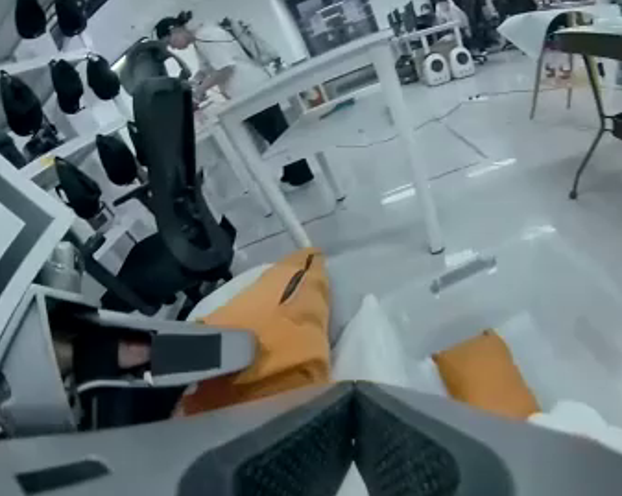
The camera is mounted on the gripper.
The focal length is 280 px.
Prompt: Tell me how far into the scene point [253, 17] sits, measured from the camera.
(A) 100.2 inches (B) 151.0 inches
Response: B

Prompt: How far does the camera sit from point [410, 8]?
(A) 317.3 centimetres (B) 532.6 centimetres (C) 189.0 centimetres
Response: A

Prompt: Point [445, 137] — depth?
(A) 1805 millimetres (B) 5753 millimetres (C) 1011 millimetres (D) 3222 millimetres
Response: A

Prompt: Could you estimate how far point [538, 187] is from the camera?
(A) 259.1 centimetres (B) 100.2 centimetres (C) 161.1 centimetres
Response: B

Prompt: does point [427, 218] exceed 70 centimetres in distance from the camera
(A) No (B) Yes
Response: B

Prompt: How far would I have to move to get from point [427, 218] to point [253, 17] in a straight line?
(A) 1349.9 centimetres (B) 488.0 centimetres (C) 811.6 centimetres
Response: B

